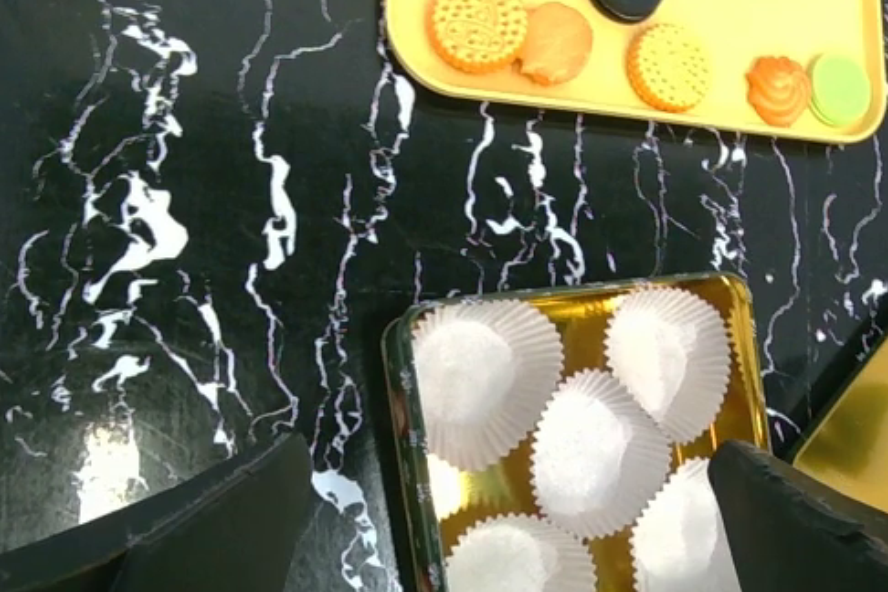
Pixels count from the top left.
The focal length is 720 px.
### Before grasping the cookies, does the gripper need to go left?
Yes

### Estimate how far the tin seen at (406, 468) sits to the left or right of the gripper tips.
5.0 centimeters left

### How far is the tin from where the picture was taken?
About 31.6 centimeters

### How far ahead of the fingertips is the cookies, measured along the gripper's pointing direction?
About 26.4 centimeters

